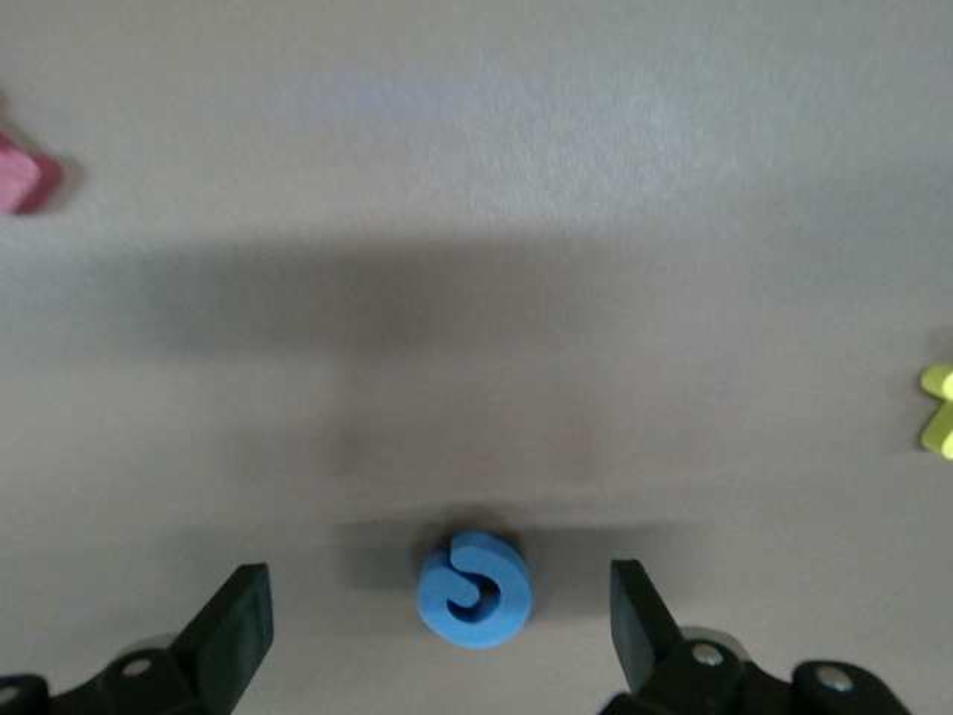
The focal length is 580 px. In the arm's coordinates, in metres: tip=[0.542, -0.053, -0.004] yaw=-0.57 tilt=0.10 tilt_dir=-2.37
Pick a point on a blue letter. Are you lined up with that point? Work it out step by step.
Blue letter: pixel (472, 592)
Spot straight below the gripper: (442, 569)
Gap right in the picture ≈ 0.009 m
Gap up in the picture ≈ -0.004 m
Picture right, in the arm's axes = (cos(yaw), sin(yaw)) = (cos(-0.57), sin(-0.57)) = (0.842, -0.540)
Picture up, in the arm's axes = (-sin(yaw), cos(yaw)) = (0.540, 0.842)
Move = gap right × picture right + gap up × picture up = 0.009 × (0.842, -0.540) + (-0.004) × (0.540, 0.842) = (0.005, -0.008) m
Target = tip + move = (0.542, -0.053) + (0.005, -0.008) = (0.547, -0.061) m
Distance to move = √(0.005² + (-0.008)²) = 0.009 m
Lined up (within 0.02 m)? 0.009 < 0.02, so yes
